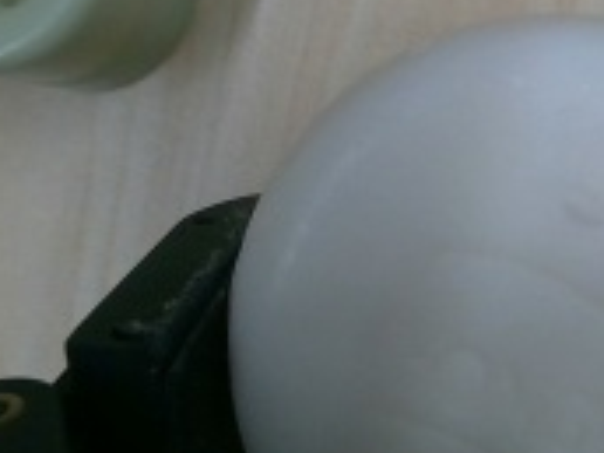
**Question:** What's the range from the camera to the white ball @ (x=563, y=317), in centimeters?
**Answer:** approximately 6.2cm

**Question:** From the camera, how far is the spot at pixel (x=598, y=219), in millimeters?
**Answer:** approximately 60mm

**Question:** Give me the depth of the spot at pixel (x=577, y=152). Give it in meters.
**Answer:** approximately 0.061m

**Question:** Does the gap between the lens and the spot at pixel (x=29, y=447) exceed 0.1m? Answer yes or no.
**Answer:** no

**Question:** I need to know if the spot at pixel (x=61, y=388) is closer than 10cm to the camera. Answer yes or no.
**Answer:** yes

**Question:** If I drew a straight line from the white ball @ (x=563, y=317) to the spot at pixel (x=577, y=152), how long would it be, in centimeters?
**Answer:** approximately 1.4cm

